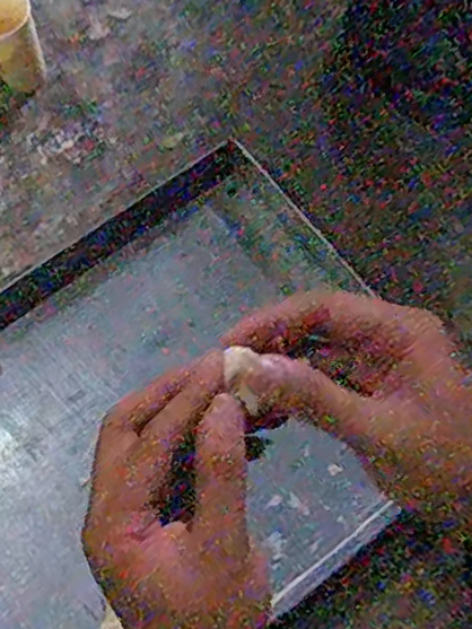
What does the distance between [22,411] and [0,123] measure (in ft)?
1.186

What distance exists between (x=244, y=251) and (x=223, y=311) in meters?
0.068

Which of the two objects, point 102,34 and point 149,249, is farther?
point 102,34

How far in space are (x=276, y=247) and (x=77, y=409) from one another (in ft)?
0.882

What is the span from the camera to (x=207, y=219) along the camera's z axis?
73.9 cm

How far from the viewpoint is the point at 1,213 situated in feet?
2.578

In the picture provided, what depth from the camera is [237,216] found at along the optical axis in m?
0.729

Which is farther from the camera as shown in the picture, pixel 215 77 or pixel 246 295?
pixel 215 77

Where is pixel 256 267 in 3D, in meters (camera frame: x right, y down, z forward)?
(0.021, -0.050, 0.708)

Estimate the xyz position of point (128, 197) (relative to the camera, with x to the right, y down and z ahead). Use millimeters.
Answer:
(-124, -135, 767)

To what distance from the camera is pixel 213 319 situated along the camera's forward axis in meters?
0.712

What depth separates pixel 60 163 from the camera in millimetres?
802

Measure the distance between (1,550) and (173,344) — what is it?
268 millimetres

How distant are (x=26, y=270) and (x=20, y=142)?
0.551 ft

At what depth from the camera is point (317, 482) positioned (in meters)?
0.316

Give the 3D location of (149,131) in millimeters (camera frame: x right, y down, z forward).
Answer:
(-105, -221, 810)

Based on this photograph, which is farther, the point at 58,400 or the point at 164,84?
the point at 164,84

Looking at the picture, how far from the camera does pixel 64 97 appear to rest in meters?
0.826

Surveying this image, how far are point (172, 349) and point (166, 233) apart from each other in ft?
0.434

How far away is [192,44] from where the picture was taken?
846 mm

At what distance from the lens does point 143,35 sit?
851 mm
